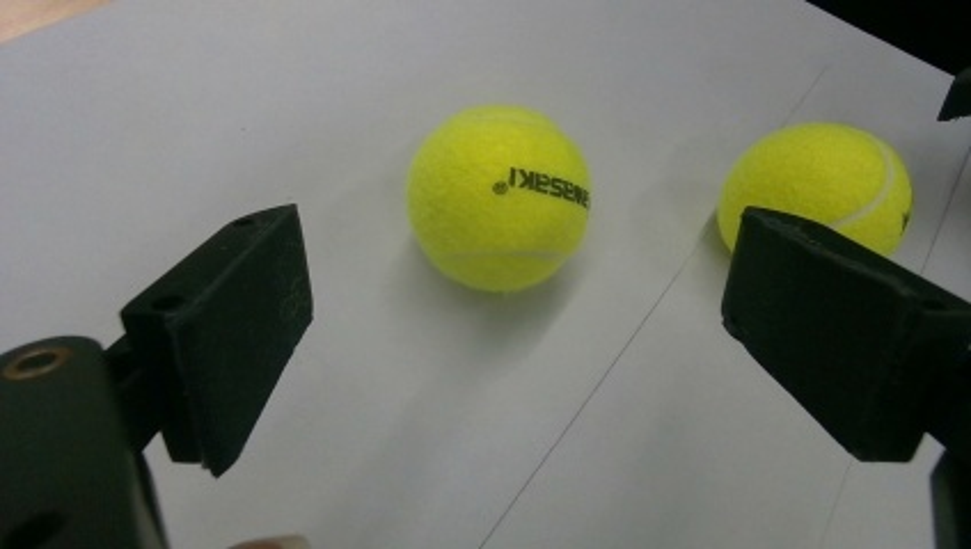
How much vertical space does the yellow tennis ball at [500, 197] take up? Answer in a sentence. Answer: The yellow tennis ball at [500, 197] stands 0.064 meters high.
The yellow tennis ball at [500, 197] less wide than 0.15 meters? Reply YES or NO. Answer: YES
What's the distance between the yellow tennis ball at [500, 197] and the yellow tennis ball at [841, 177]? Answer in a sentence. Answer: The Euclidean distance from the yellow tennis ball at [500, 197] to the yellow tennis ball at [841, 177] measures 0.125 meters.
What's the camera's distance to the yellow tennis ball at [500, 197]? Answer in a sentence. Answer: The yellow tennis ball at [500, 197] appears at a camera distance of 0.152 meters.
